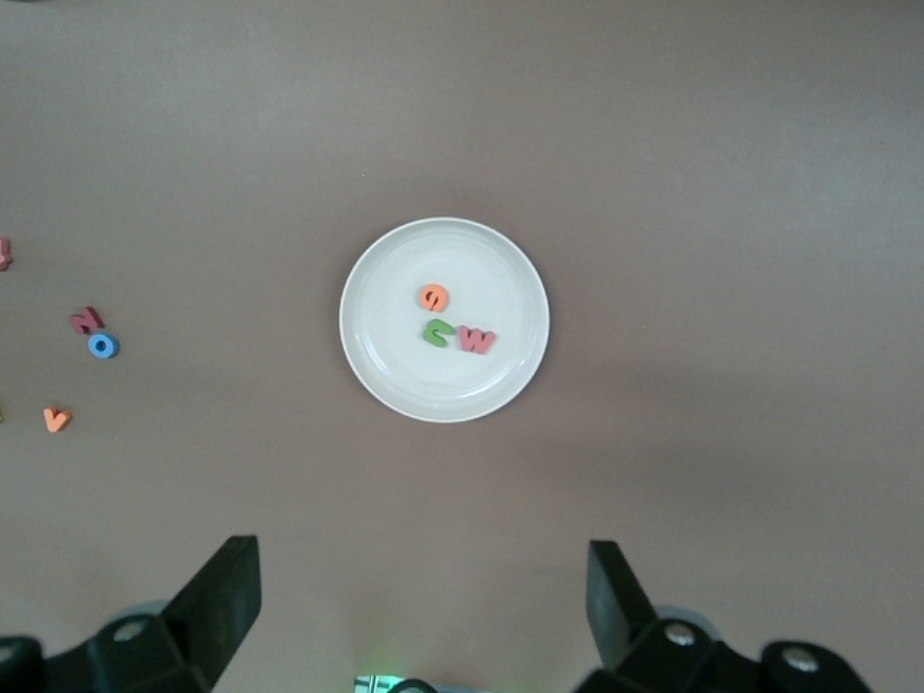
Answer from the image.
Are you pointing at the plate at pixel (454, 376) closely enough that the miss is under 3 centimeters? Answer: yes
